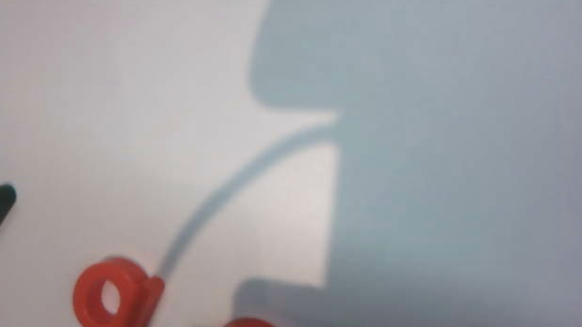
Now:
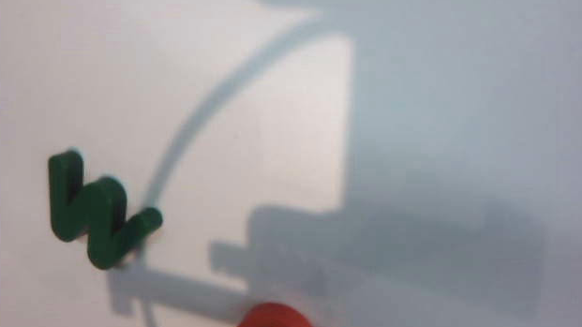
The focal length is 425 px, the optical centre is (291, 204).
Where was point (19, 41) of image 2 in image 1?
out of view
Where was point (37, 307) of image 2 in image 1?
out of view
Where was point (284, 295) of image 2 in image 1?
[111, 246]
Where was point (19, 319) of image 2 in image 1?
out of view
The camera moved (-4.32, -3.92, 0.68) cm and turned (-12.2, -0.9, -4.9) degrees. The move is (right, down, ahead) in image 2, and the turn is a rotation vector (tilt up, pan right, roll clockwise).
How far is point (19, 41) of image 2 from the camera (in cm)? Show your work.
Match in image 1: out of view, so can't triangulate
Depth by eye ≈ 10.5 cm
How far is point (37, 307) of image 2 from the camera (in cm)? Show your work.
Match in image 1: out of view, so can't triangulate
Depth by eye ≈ 13.8 cm
